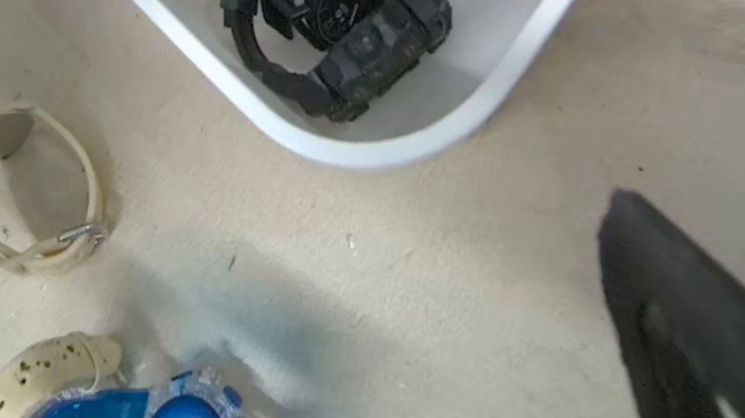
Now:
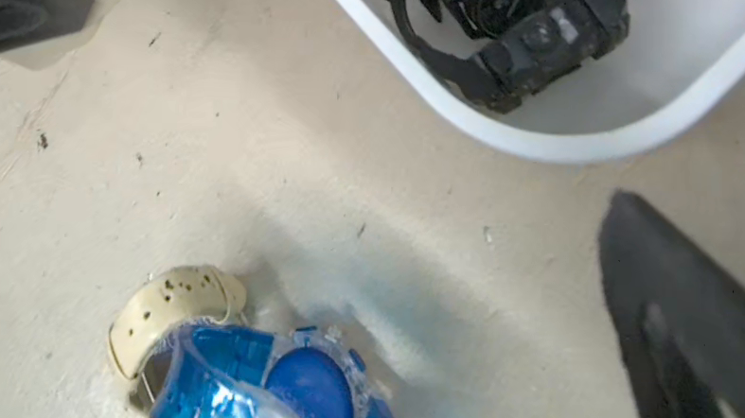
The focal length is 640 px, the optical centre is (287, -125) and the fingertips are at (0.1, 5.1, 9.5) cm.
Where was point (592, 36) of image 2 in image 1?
[412, 36]
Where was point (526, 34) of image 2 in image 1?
[352, 44]
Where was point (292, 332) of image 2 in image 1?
[168, 382]
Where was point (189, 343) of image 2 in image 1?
out of view
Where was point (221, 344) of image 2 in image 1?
[93, 413]
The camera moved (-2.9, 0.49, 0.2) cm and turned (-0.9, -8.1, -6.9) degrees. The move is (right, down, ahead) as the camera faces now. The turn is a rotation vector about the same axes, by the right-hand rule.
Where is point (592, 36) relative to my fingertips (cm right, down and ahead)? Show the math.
In image 1: (412, 36)
Lens distortion: small
Corrected for the turn = (412, 36) rotated by (0.9, 8.1, 6.9) degrees = (488, 51)
Shift in x = 488 − 592 = -104 px
Pixels from centre = 488 − 287 = 201 px
Depth = (focal length × move right − pixels from centre × move ahead) / shift = (640 × (-2.9) − 201 × 0.2) / (-104) = (-1856 − 40.2) / (-104) = -1896.2 / (-104) = 18.2 cm
Right of the camera ≈ 8.7 cm
Down from the camera ≈ 4.3 cm
From the fingertips = (right, down, depth) − fingertips = (8.7, 4.3, 18.2) − (0.1, 5.1, 9.5) = (8.6, -0.8, 8.7) cm
Between the fingers? no
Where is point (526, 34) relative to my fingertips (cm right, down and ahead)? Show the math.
In image 1: (352, 44)
Lens distortion: small
Corrected for the turn = (352, 44) rotated by (0.9, 8.1, 6.9) degrees = (424, 49)
Shift in x = 424 − 526 = -102 px
Pixels from centre = 424 − 287 = 137 px
Depth = (focal length × move right − pixels from centre × move ahead) / shift = (640 × (-2.9) − 137 × 0.2) / (-102) = (-1856 − 27.4) / (-102) = -1883.4 / (-102) = 18.5 cm
Right of the camera ≈ 6.9 cm
Down from the camera ≈ 4.3 cm
From the fingertips = (right, down, depth) − fingertips = (6.9, 4.3, 18.5) − (0.1, 5.1, 9.5) = (6.8, -0.8, 9.0) cm
Between the fingers? no
